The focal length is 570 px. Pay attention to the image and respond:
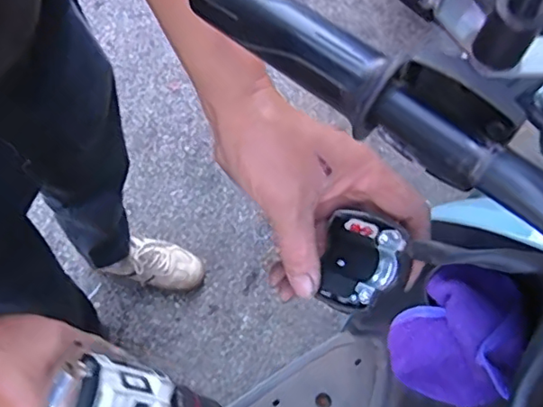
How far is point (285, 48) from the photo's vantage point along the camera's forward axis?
0.28 metres

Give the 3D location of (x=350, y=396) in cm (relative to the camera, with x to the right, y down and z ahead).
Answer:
(12.5, 30.5, 90.0)

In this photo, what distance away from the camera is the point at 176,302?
1.27 m

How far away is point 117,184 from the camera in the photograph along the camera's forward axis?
913 mm

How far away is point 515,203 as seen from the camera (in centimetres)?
25.1

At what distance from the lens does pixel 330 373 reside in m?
0.92

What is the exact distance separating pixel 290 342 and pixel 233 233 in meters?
0.28

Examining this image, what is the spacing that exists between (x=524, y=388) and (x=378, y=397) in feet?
1.85

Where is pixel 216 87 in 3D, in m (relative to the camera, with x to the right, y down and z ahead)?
(-0.032, -0.067, 0.334)

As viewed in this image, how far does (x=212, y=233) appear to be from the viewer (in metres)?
1.32

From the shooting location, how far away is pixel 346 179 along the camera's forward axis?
1.100 feet

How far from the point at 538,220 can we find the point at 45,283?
0.63m

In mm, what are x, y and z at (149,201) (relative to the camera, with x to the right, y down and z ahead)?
(-290, -5, 1349)

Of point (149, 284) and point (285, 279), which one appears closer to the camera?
point (285, 279)

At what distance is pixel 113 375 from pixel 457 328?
29.1 centimetres

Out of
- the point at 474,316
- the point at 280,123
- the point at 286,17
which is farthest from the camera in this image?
the point at 474,316

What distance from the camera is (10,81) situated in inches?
16.00

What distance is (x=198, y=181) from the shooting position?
137.3 centimetres

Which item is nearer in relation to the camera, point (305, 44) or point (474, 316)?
point (305, 44)

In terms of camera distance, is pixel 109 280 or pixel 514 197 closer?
pixel 514 197

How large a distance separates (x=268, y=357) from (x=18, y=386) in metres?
0.86

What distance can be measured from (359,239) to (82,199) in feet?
2.18

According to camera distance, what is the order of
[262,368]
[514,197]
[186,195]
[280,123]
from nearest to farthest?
[514,197]
[280,123]
[262,368]
[186,195]
